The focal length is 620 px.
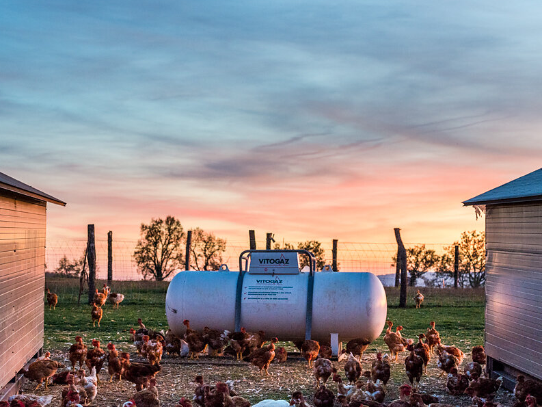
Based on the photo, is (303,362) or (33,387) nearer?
(33,387)

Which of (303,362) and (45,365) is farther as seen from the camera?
(303,362)

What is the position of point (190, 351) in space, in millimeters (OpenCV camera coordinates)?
(-1669, 3065, 12895)

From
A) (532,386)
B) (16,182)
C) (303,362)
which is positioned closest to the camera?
(532,386)

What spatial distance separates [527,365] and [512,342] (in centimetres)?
63

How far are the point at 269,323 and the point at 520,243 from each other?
18.0ft

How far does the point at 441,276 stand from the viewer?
3304 cm

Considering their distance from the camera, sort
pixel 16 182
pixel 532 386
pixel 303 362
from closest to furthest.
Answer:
1. pixel 532 386
2. pixel 16 182
3. pixel 303 362

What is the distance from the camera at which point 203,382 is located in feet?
33.2

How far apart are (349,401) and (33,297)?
21.0 feet

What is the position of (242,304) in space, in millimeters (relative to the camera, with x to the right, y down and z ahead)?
(-594, 2159, 13204)

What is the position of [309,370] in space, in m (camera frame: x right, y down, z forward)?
(0.76, 3.30, 12.18)

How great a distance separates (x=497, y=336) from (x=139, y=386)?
251 inches

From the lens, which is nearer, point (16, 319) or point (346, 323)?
point (16, 319)

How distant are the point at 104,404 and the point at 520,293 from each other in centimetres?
700

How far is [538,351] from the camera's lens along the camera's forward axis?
955 centimetres

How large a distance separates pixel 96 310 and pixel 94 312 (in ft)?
0.17

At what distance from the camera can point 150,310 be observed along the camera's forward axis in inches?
830

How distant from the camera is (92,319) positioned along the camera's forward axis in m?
18.1

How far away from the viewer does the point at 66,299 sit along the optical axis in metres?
23.3

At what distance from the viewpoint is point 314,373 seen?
11.1 meters

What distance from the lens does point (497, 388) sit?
31.6 ft

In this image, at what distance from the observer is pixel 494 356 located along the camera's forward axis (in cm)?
1112
